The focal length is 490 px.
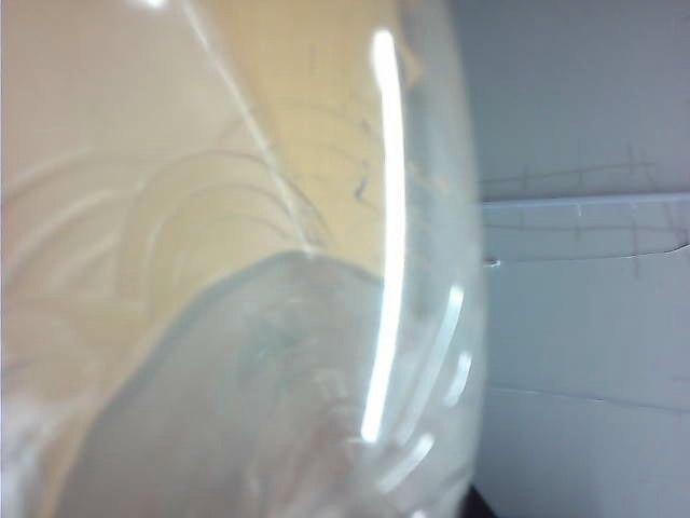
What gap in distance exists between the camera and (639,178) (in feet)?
4.887

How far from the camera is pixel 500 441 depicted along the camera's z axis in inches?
62.87

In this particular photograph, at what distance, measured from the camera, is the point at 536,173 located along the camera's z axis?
5.258 ft

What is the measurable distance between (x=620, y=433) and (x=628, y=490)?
0.556 ft

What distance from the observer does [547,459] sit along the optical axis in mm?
1549

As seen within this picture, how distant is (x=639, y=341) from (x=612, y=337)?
7.2 cm

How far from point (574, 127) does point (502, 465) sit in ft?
3.627

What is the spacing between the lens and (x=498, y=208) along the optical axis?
1643mm

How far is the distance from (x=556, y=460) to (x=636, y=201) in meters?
0.834

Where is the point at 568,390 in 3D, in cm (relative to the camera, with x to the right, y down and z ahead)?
(67.8, 41.3, 153.7)

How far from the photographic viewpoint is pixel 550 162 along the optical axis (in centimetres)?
158.8

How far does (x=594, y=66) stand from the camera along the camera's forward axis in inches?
60.89

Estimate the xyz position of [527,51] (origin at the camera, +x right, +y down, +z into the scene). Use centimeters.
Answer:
(58.2, -67.9, 162.5)

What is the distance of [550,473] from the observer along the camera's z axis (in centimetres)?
154.6

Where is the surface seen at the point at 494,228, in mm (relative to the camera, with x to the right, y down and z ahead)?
(480, -98, 1645)

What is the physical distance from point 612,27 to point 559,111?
29.1 cm

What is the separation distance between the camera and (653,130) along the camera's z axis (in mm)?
1476

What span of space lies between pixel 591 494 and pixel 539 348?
1.511 feet
